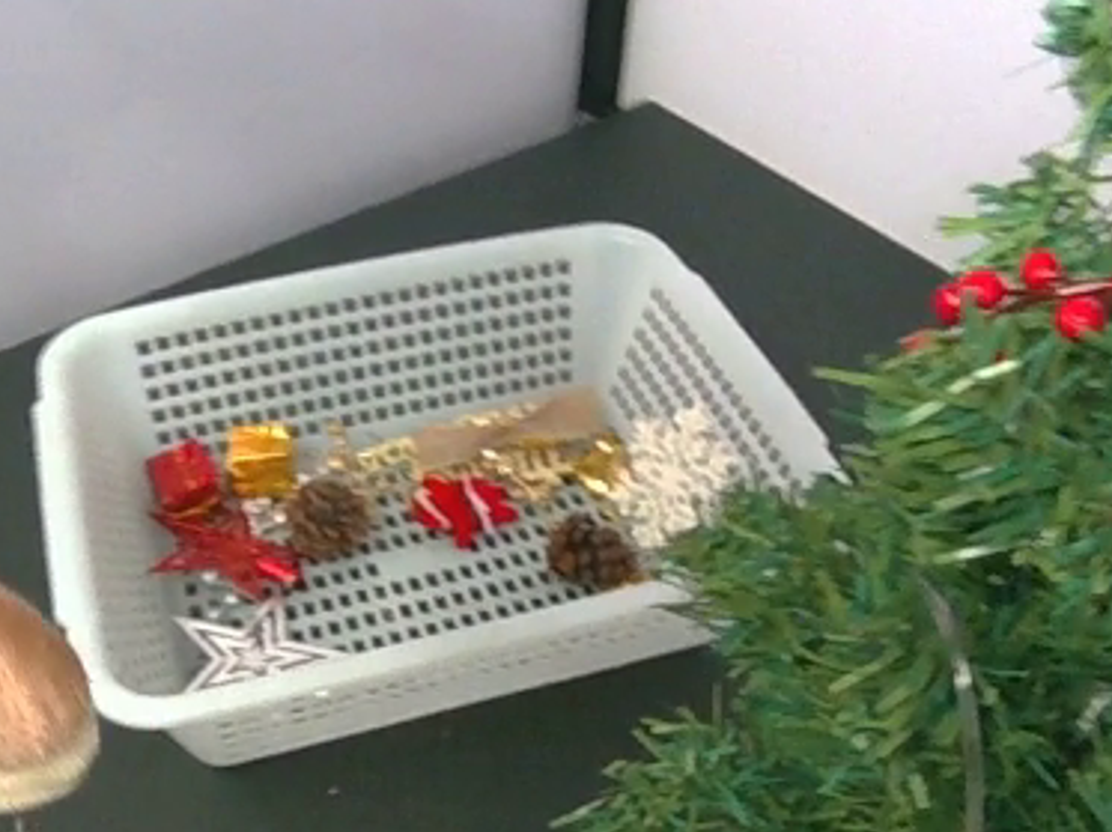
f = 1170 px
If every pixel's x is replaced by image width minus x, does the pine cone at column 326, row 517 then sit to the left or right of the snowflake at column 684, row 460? right
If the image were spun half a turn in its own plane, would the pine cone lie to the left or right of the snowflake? right
